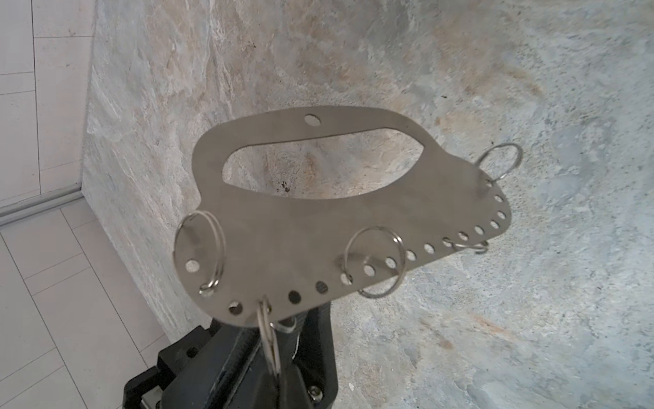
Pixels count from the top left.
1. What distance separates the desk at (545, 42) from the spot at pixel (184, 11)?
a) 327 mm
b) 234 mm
a
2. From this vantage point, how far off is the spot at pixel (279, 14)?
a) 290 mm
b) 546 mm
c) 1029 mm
a
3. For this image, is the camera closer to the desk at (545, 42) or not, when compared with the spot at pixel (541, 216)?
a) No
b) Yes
b
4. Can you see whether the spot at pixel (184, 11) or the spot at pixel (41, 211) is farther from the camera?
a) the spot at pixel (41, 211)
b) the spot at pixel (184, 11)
a
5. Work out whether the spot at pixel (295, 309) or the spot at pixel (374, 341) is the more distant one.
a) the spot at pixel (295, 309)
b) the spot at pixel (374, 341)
b
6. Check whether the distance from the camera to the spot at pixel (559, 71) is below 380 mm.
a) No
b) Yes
b
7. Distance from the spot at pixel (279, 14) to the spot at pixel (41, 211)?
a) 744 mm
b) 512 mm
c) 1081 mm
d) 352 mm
a
